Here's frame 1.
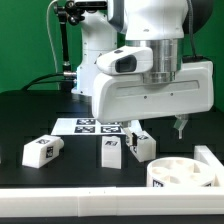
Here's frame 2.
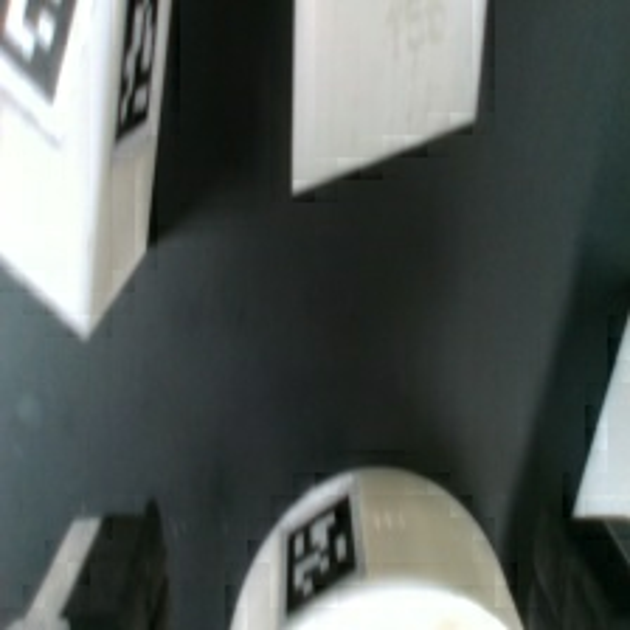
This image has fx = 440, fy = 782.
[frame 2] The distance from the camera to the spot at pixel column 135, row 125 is 9.9 centimetres.
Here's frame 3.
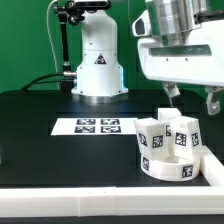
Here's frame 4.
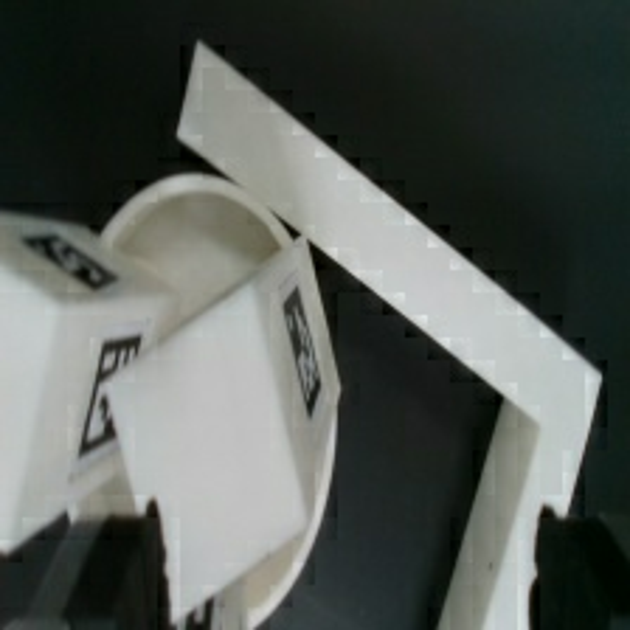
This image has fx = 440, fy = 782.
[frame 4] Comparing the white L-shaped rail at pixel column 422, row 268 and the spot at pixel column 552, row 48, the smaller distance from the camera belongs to the white L-shaped rail at pixel column 422, row 268.
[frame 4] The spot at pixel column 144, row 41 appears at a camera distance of 18.0 centimetres.
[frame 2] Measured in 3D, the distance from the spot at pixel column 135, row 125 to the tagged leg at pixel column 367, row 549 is 8.2 centimetres.
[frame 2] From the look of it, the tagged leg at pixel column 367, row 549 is 11.8 centimetres from the camera.
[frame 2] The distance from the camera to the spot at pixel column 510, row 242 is 12.8 centimetres.
